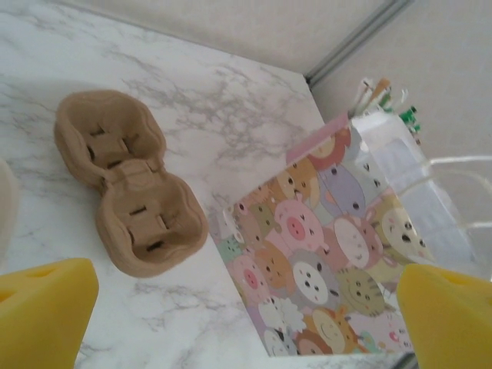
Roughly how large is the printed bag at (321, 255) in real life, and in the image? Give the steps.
Physical span: about 20.3 cm
Opposite edges: (275, 176), (378, 352)
Apparent span = sqrt((378 - 275)^2 + (352 - 176)^2) = 204 px
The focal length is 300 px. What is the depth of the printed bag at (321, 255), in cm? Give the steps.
Depth = focal length * physical span / apparent span = 300 * 20.3 / 204 = 29.9 cm
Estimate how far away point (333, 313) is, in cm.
31.8
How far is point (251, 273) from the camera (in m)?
0.397
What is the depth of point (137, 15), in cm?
54.3
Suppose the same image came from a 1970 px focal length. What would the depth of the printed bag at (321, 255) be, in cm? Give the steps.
Depth = focal length * physical span / apparent span = 1970 * 20.3 / 204 = 196.0 cm
